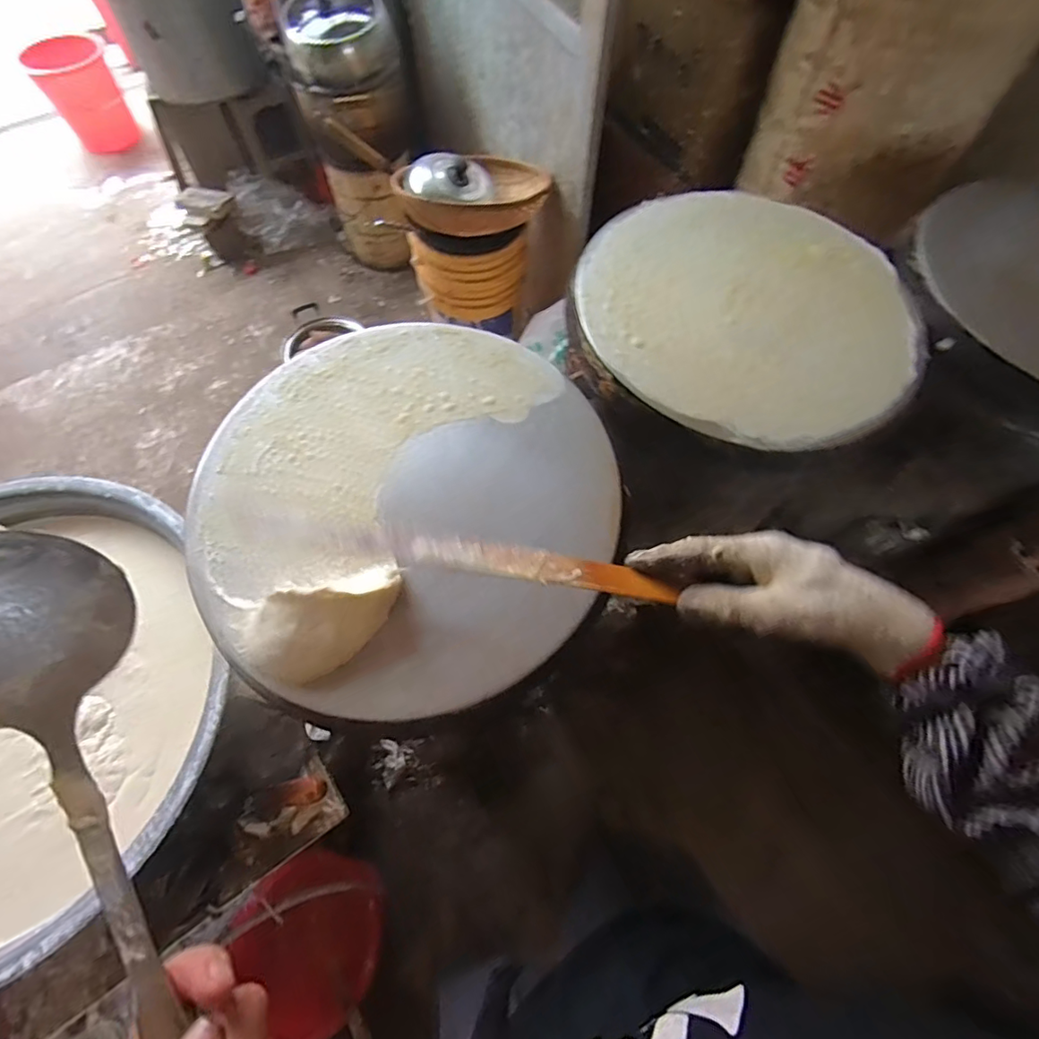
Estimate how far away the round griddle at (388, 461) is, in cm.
48.4
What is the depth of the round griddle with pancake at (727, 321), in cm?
60.0
